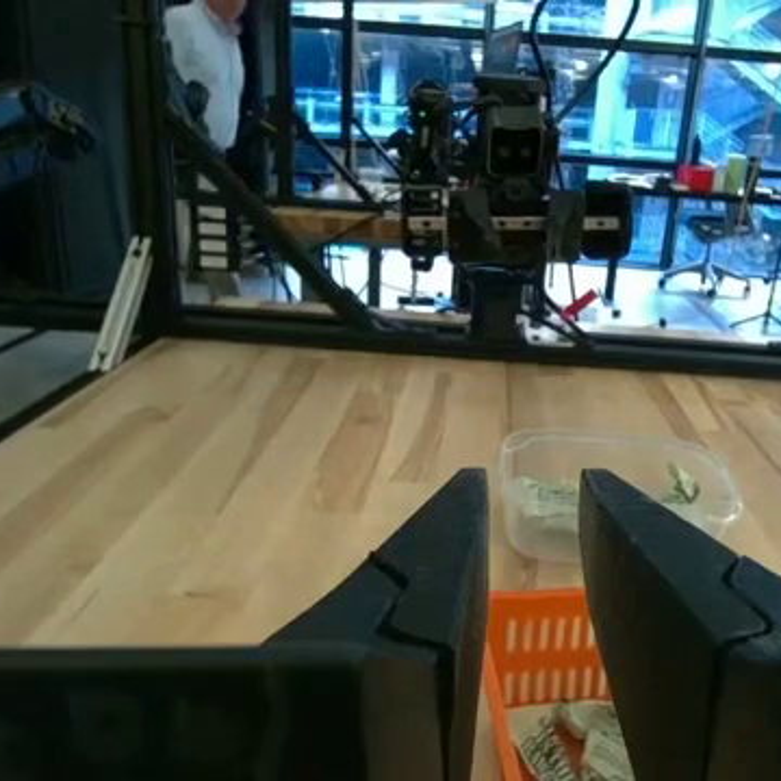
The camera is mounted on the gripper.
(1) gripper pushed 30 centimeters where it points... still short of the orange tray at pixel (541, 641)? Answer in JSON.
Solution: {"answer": false}
